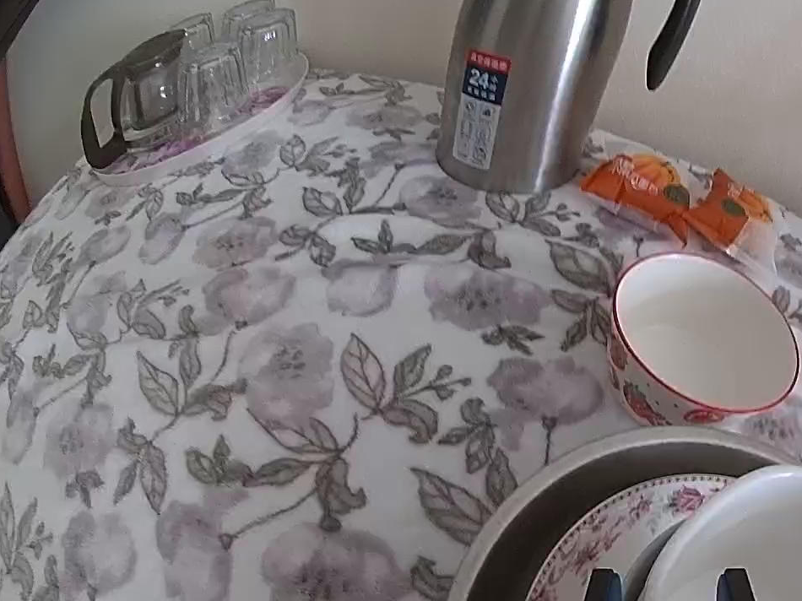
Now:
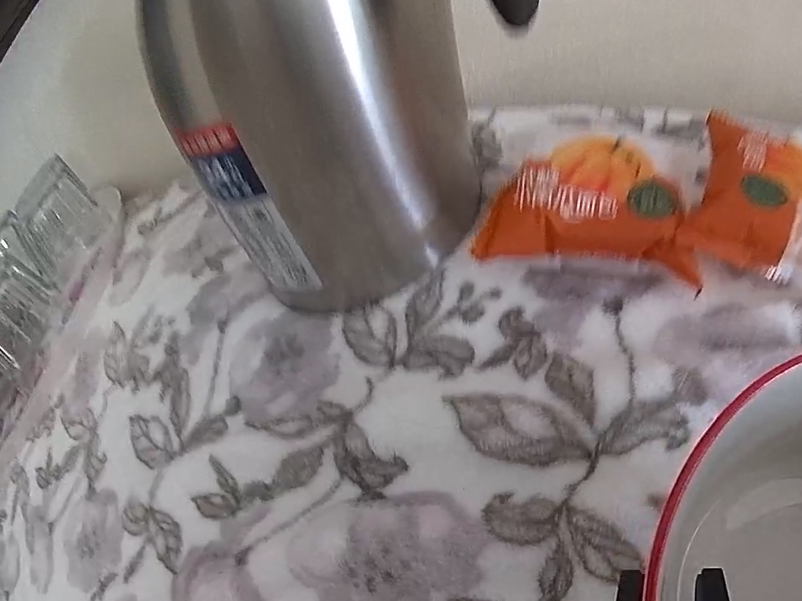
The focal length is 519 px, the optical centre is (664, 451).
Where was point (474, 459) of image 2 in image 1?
[551, 271]
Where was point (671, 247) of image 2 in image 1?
[678, 217]
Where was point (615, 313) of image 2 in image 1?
[638, 242]
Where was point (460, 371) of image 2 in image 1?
[552, 237]
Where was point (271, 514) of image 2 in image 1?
[417, 258]
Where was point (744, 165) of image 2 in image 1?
[726, 194]
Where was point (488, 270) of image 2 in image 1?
[579, 200]
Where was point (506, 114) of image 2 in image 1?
[604, 133]
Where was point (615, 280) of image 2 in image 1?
[642, 229]
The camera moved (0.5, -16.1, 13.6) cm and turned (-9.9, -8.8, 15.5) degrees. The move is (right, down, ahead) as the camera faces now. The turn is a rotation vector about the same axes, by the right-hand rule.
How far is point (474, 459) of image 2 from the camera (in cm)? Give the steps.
Match in image 1: (551, 271)
Lens distortion: too large to triangulate
Depth ≈ 18.0 cm
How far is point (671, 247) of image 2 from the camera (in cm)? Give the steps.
Match in image 1: (678, 217)
Lens distortion: too large to triangulate
Depth ≈ 19.9 cm
